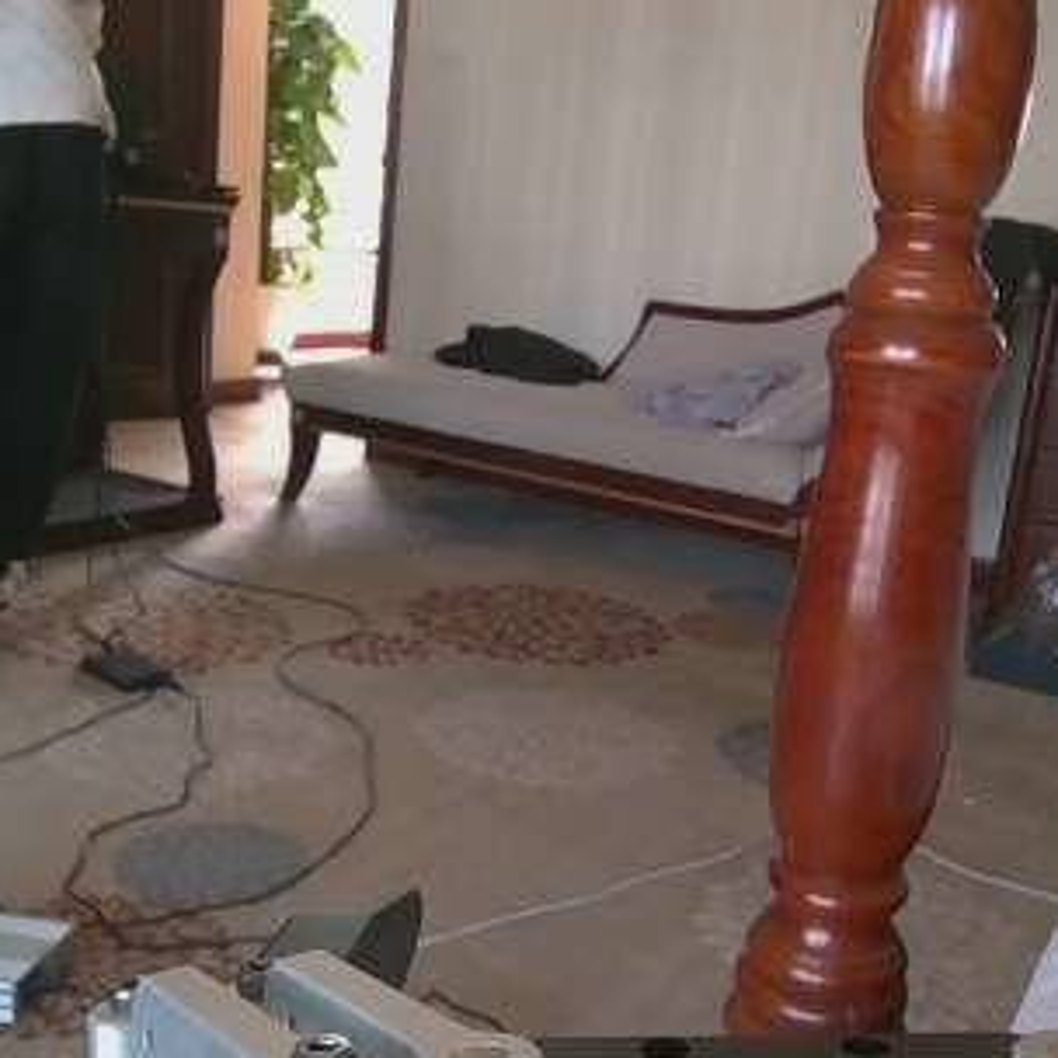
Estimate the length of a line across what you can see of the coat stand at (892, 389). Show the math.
True span ≈ 7.6 cm
Edges: (833, 381), (985, 403)
Span in the image = √((985 − 833)² + (403 − 381)²) = 154 px
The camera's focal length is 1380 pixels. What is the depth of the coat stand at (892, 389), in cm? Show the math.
Distance from the camera = focal length × true span ÷ span in the image = 1380 × 7.6 ÷ 154 = 68.1 cm
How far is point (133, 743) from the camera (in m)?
2.094
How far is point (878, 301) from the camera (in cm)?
66.7
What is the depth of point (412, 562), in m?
3.293
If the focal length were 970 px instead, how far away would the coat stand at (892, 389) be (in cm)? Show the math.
Distance from the camera = focal length × true span ÷ span in the image = 970 × 7.6 ÷ 154 = 47.9 cm
